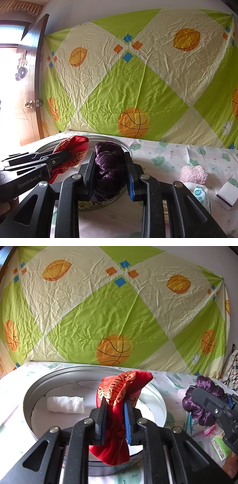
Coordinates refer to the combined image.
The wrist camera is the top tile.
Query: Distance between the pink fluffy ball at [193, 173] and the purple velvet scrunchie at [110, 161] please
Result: 0.222m.
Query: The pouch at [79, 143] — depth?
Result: 0.175m.
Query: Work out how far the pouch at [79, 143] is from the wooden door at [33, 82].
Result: 0.849m.
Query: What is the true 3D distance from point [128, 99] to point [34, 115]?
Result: 0.763m.
